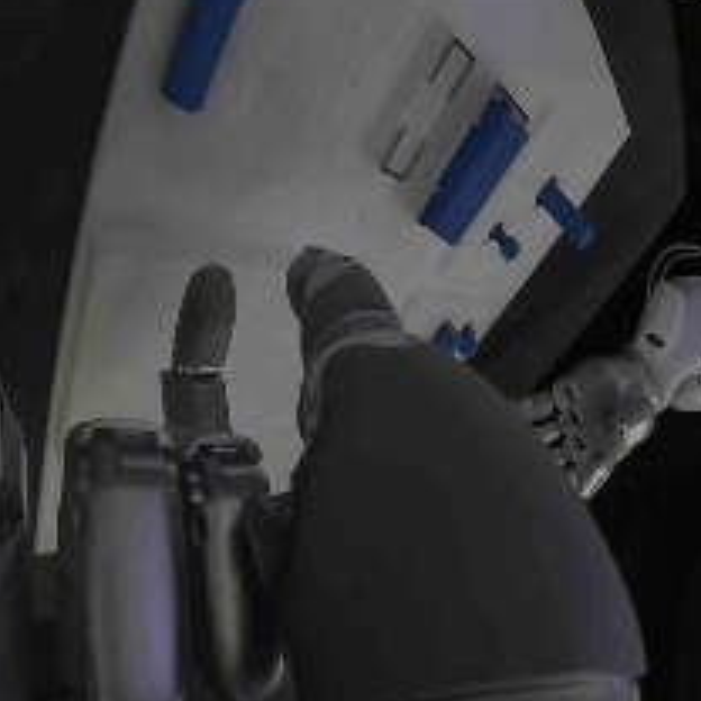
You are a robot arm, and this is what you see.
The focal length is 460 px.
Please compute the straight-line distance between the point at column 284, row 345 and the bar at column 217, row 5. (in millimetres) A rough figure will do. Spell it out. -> one hundred fifty-eight millimetres
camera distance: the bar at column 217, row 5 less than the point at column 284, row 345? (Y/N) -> Y
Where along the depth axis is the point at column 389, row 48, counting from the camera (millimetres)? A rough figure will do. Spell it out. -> one hundred sixty-nine millimetres
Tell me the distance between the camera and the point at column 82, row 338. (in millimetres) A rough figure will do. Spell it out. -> one hundred sixty-one millimetres
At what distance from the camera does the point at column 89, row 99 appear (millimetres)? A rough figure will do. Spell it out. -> one hundred seventeen millimetres
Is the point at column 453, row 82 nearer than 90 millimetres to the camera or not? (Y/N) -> N
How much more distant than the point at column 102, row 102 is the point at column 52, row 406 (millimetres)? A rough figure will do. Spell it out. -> fifty-seven millimetres
